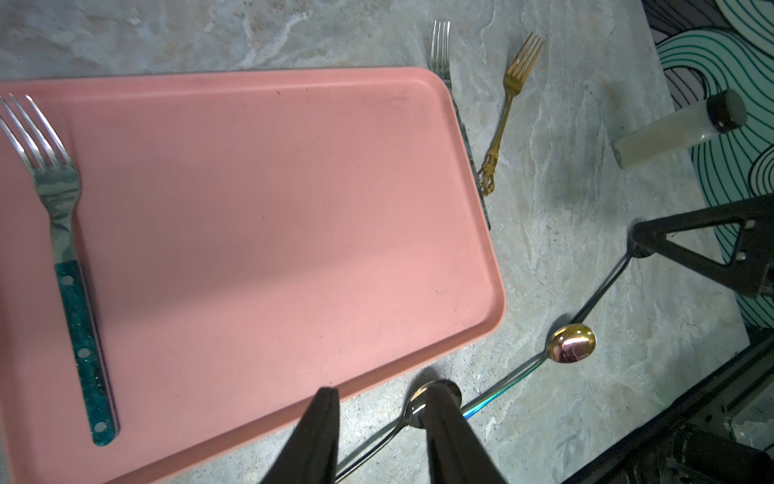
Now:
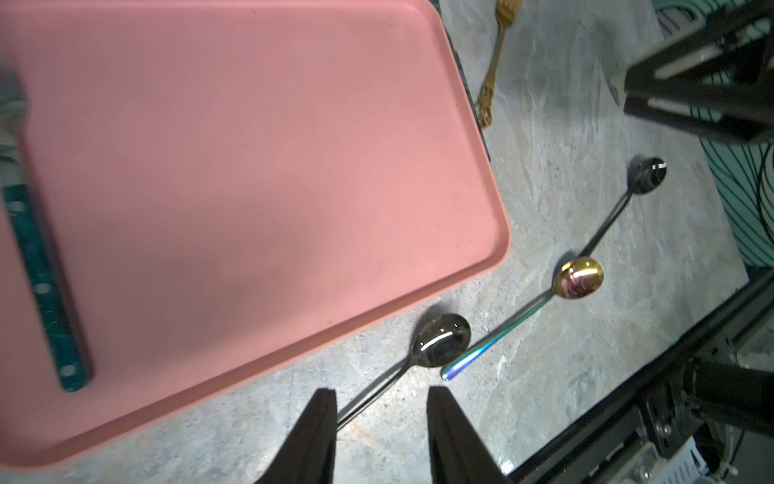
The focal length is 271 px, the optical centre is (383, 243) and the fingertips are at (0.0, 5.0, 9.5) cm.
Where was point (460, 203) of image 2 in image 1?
[459, 268]
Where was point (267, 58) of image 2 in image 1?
[287, 135]
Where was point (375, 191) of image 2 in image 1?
[379, 258]
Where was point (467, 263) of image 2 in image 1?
[463, 327]
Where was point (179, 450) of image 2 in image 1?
out of view
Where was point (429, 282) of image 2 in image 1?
[425, 345]
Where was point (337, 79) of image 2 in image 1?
[350, 153]
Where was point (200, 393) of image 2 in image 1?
[211, 450]
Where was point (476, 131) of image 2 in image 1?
[477, 200]
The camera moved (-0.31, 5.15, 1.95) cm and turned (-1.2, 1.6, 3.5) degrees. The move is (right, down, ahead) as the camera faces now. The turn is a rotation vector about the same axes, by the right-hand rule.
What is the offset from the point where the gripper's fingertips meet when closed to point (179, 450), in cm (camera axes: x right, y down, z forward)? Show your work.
Match in image 1: out of view, so can't triangulate
Estimated depth ≈ 17.2 cm
Right of the camera ≈ -13.0 cm
Down from the camera ≈ 12.3 cm
Offset = (right, down, depth) − fingertips = (-13.0, 12.3, 17.2) − (0.0, 5.0, 9.5) = (-13.0, 7.3, 7.7) cm
Is that point where the fingertips would close? no
